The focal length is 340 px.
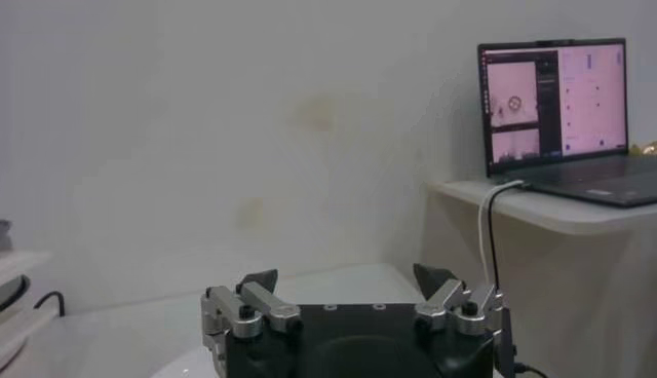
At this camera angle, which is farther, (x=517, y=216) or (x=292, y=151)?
(x=292, y=151)

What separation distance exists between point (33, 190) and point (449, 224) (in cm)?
82.2

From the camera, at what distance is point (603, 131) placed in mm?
724

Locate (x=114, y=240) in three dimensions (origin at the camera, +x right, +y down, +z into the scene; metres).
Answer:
(-0.407, 0.085, 0.629)

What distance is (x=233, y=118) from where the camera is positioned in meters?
0.642

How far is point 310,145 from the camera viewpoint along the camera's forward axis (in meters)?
0.682

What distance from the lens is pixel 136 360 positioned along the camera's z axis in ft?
1.551

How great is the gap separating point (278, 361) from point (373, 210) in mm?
611

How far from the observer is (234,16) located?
61.6cm

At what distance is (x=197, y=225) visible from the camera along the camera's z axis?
2.157 ft

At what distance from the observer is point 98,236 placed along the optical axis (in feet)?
2.042

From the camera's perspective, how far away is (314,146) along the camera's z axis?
0.685 metres

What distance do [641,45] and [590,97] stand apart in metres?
0.280

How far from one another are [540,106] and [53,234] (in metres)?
0.965

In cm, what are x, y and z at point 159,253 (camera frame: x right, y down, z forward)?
(-33.1, 11.2, 64.9)

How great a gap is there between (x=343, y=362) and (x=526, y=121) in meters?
0.702

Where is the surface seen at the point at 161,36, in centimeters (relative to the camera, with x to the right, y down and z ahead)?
(-30.1, -28.2, 59.6)

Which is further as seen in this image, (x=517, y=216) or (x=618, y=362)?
(x=618, y=362)

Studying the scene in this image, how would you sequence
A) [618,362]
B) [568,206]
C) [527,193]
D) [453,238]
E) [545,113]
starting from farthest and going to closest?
1. [618,362]
2. [453,238]
3. [545,113]
4. [527,193]
5. [568,206]

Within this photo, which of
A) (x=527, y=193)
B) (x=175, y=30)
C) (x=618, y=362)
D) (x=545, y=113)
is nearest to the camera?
(x=527, y=193)

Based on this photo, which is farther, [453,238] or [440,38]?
[453,238]

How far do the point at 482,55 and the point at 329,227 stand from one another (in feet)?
1.484

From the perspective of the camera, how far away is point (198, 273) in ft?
2.200
